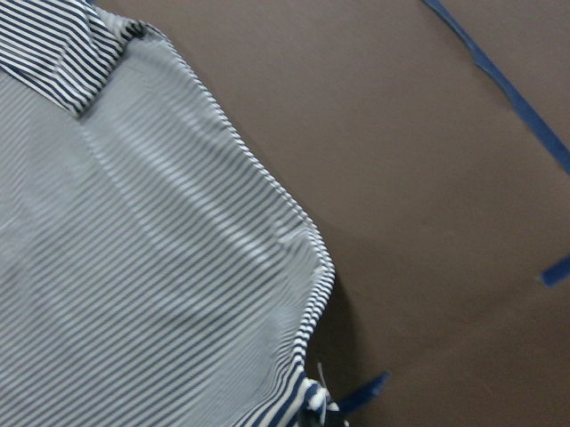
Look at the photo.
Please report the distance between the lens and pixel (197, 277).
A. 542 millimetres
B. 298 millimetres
B
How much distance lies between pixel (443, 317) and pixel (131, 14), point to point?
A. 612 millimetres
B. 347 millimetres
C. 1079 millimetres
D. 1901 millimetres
B
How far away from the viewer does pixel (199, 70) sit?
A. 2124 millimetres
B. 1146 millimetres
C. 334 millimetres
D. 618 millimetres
C
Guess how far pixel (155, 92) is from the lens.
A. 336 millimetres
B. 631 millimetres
A
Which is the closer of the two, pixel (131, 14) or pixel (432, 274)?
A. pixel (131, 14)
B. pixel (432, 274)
B
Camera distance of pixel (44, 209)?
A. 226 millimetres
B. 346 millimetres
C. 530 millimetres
B
